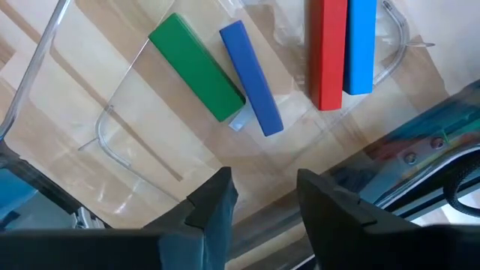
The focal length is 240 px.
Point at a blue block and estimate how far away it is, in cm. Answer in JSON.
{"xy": [234, 34], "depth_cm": 14.4}
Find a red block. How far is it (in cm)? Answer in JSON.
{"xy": [320, 11], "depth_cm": 14.0}
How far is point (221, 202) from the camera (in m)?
0.077
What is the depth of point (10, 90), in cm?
19.1
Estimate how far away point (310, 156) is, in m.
0.207
